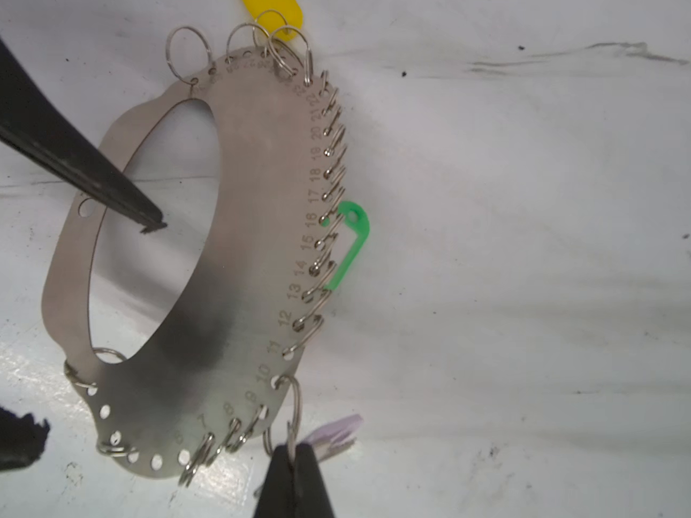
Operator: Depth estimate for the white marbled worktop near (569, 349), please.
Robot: I'd estimate 20 centimeters.
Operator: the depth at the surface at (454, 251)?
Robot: Around 19 centimeters.
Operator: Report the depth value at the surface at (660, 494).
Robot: Around 21 centimeters.
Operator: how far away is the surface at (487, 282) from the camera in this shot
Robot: It's roughly 20 centimeters from the lens.
